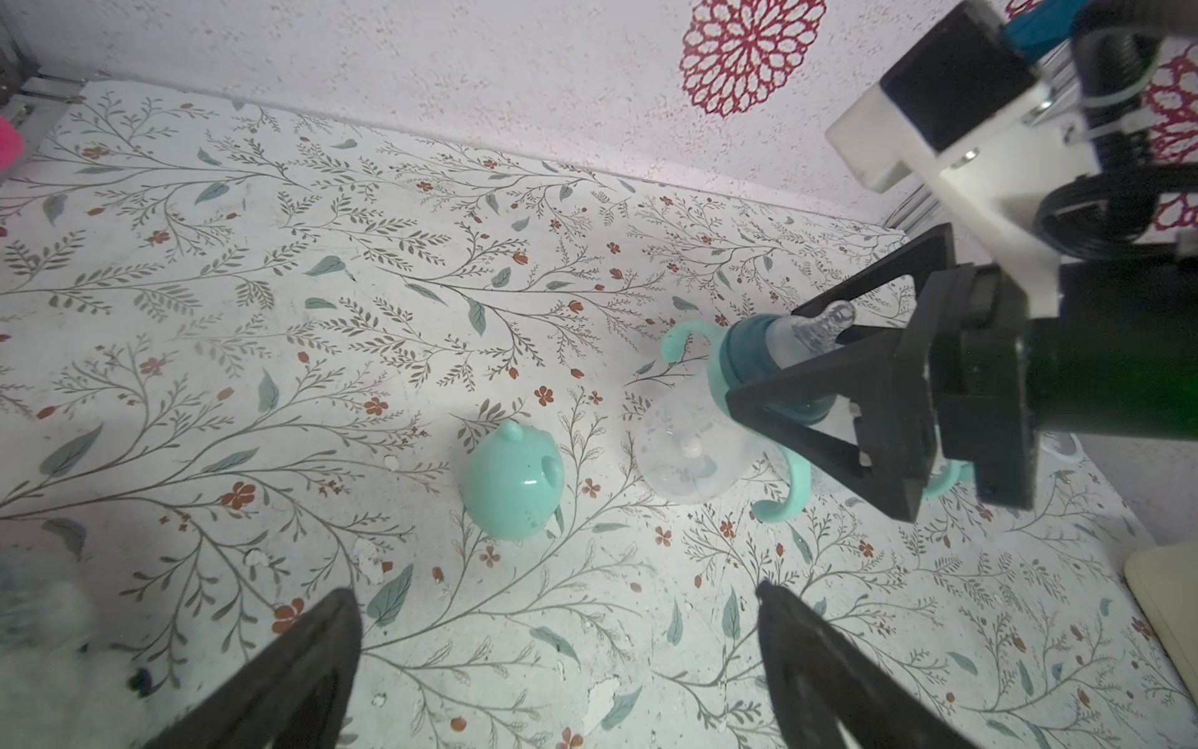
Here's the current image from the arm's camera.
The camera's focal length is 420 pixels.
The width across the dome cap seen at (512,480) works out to 6.2 cm.
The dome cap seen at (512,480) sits 24.5 cm from the camera.
